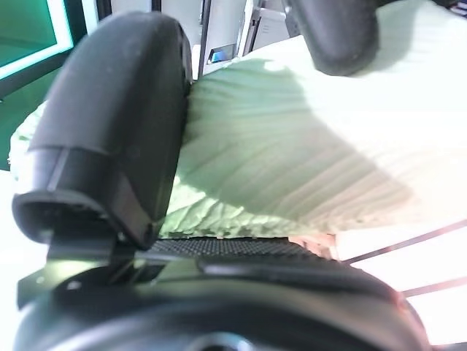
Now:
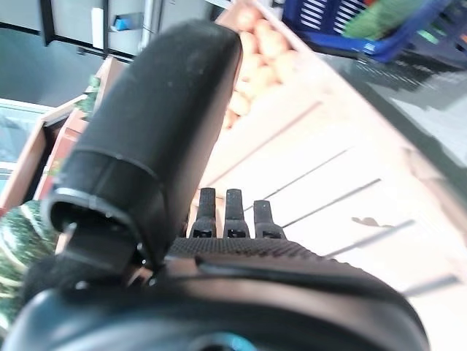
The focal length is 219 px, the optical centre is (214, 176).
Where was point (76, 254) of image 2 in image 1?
on the gripper
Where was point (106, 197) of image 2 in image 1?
on the gripper
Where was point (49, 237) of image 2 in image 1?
hidden
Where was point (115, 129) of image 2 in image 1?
moved
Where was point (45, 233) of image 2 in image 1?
hidden
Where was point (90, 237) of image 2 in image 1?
on the gripper
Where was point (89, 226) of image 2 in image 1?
on the gripper
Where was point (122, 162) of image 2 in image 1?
on the gripper
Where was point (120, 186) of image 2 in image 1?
on the gripper
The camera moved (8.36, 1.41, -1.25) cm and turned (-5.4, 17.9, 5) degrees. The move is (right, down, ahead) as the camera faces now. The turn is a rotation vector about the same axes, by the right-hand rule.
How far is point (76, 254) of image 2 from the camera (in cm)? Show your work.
Same point in image 1: it moves with the camera, so can't triangulate
Depth ≈ 5.2 cm
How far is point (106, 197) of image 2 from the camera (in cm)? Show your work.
Same point in image 1: it moves with the camera, so can't triangulate
Depth ≈ 5.1 cm
